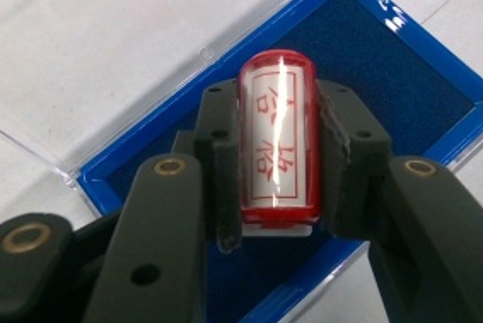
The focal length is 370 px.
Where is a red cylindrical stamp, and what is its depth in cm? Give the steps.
Location: (277, 84)
Opposite edges: (279, 50), (279, 228)
Apparent size = 228 − 50 = 178 px
Physical size ≈ 5.0 cm
Depth = focal length × physical size / apparent size = 370 × 5.0 / 178 = 10.4 cm
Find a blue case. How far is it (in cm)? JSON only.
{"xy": [376, 53], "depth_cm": 13.6}
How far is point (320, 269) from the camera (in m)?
0.12
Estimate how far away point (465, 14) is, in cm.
15.2
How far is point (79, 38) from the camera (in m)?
0.17
